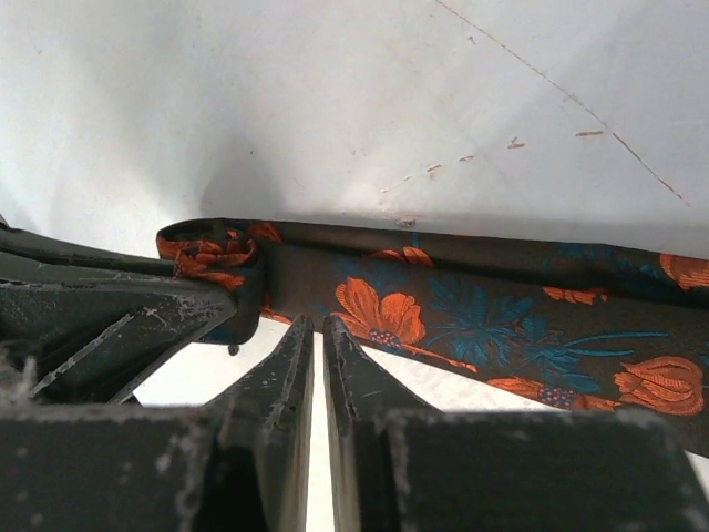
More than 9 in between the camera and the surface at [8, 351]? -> No.
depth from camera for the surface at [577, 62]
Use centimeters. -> It's 13.2 cm away.
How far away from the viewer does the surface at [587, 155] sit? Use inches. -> That's 5.4 in.
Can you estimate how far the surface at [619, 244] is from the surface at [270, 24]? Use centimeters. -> About 13.9 cm, straight-line.
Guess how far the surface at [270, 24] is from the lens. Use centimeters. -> Somewhere near 17.4 cm.
